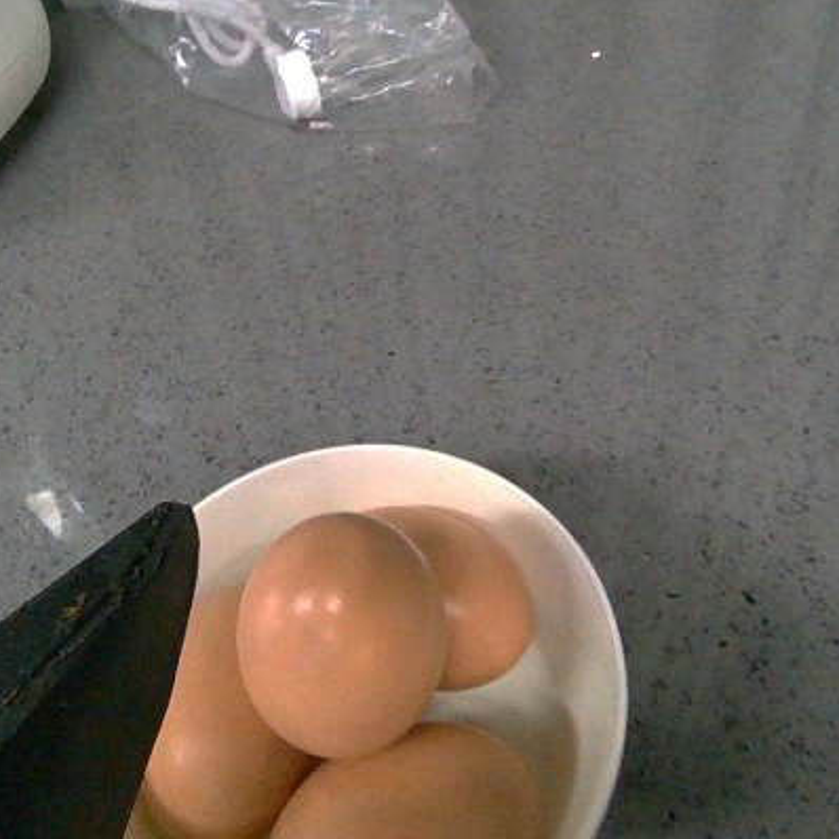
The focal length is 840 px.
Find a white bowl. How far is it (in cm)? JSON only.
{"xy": [561, 707], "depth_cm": 19.8}
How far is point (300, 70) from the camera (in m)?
0.409
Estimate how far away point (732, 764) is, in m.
0.204
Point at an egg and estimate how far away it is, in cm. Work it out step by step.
Location: (340, 612)
Edge pixels: (342, 513), (342, 755)
Apparent size = 755 - 513 = 242 px
Physical size ≈ 4.7 cm
Depth = focal length × physical size / apparent size = 840 × 4.7 / 242 = 16.3 cm
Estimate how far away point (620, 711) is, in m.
0.167
